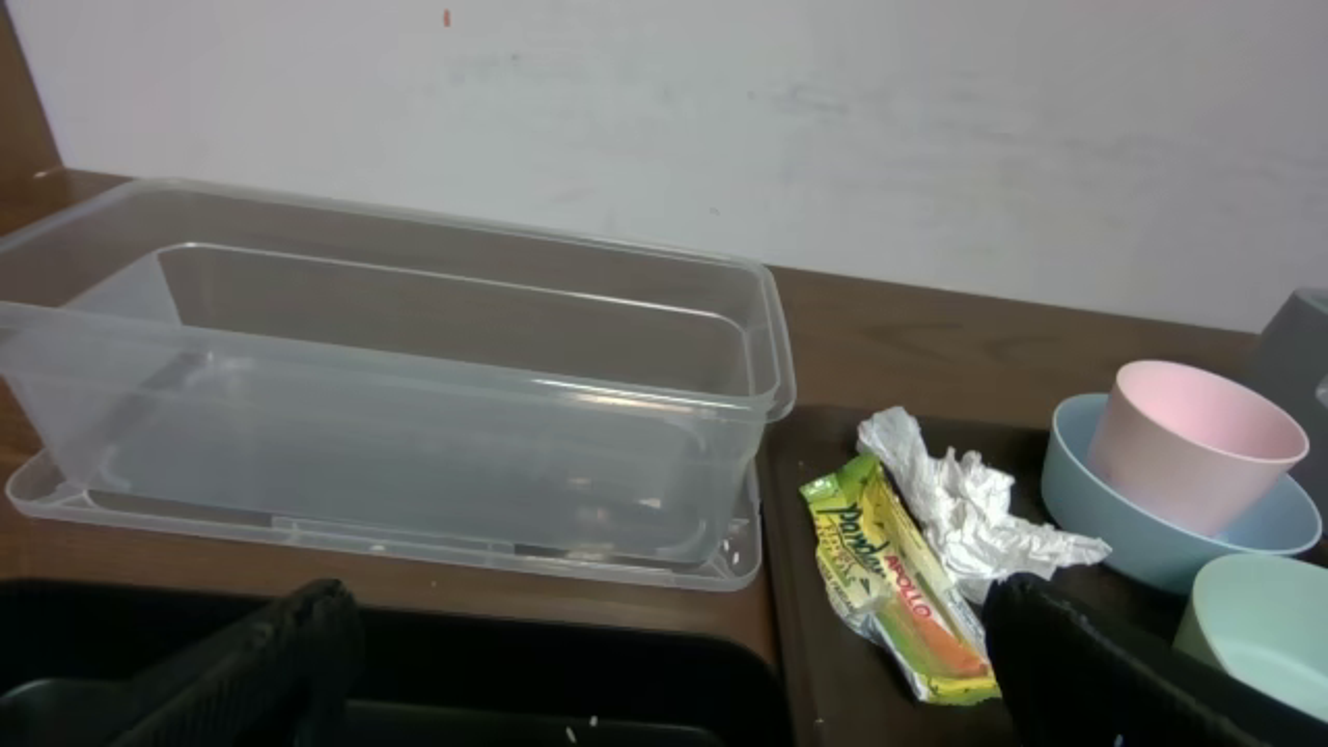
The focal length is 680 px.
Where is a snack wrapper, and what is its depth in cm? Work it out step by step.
Pixel: (897, 600)
Opposite edges: (821, 478), (961, 704)
Span in pixels = √((961 - 821)² + (704 - 478)²) = 266 px
Actual span ≈ 12.3 cm
Distance from the camera = focal length × actual span / span in pixels = 680 × 12.3 / 266 = 31.4 cm
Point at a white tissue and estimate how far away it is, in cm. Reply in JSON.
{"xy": [988, 546], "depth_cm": 31.5}
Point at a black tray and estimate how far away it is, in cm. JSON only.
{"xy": [472, 681], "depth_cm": 23.7}
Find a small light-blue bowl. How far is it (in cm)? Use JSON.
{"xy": [1158, 557], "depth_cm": 31.1}
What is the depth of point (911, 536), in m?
0.32
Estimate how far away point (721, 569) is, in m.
0.31
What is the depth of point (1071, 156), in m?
0.55
